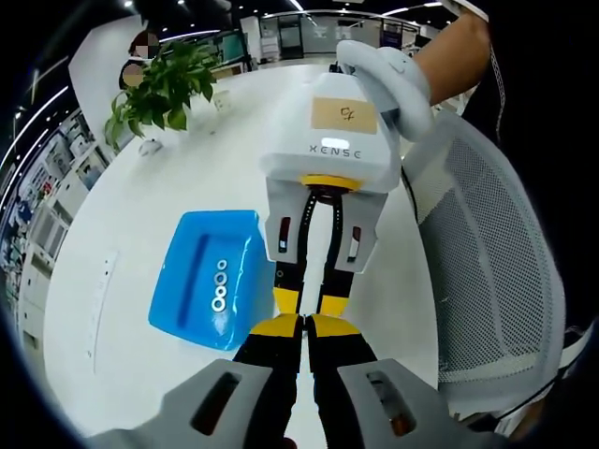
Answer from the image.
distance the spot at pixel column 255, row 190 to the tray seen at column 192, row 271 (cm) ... 17.7
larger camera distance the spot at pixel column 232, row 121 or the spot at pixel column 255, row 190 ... spot at pixel column 232, row 121
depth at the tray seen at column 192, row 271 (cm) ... 25.0
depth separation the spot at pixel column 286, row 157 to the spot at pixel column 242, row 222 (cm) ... 17.5
